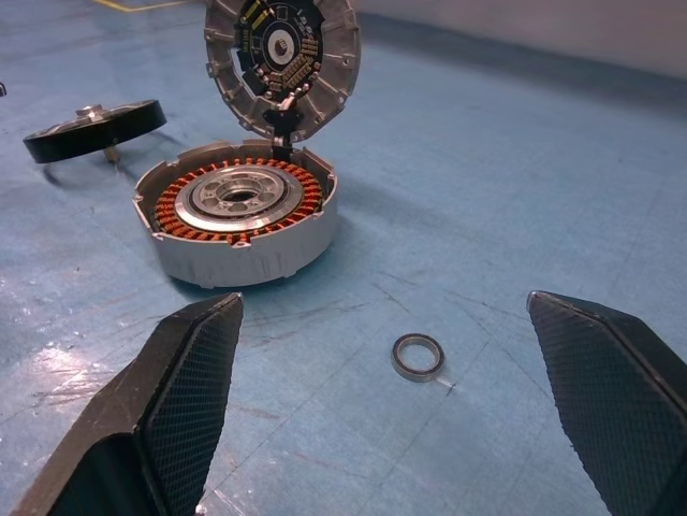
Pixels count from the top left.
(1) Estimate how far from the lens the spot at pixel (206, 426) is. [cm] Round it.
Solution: 8 cm
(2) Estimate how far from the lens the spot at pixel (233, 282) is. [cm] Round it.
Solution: 18 cm
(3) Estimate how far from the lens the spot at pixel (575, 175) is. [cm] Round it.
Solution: 28 cm
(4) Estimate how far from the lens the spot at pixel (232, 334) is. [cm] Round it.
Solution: 10 cm
